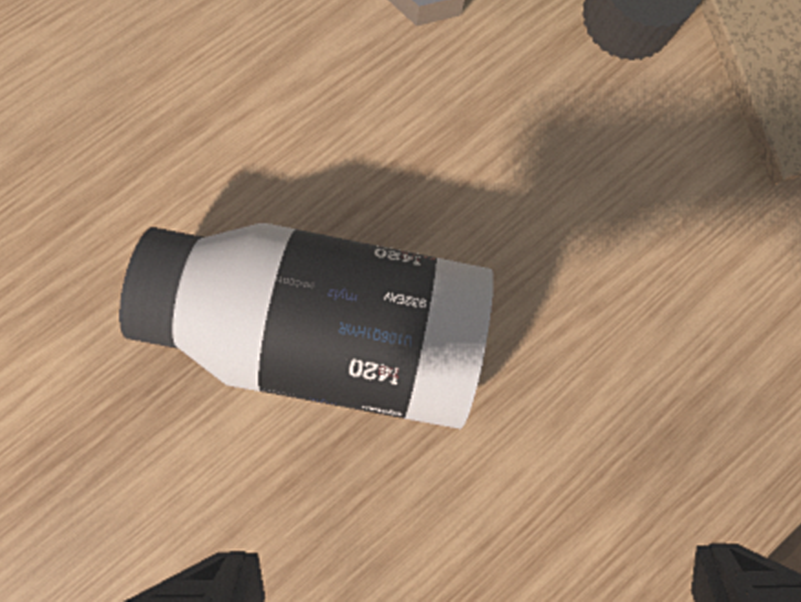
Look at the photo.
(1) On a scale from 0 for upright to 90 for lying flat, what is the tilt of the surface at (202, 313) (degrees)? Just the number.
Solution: 57
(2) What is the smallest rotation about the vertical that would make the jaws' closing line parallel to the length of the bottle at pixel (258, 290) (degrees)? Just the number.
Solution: 12
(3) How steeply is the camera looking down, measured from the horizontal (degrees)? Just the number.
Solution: 83
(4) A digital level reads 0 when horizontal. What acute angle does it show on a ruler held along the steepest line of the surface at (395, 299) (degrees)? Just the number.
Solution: 16
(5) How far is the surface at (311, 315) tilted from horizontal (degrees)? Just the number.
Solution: 5
